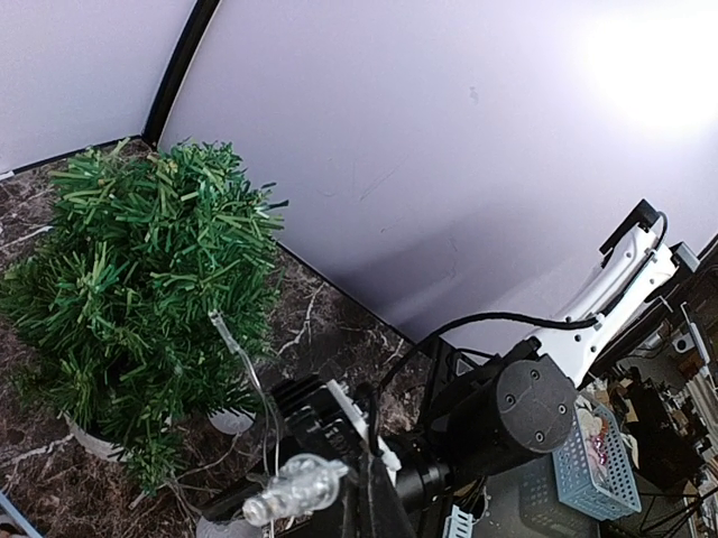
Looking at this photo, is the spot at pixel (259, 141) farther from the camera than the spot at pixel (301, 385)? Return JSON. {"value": true}
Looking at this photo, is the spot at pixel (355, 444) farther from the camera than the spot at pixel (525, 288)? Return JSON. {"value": false}
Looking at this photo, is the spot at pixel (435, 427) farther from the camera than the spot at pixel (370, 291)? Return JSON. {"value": false}
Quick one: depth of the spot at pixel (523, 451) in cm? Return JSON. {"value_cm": 17.4}
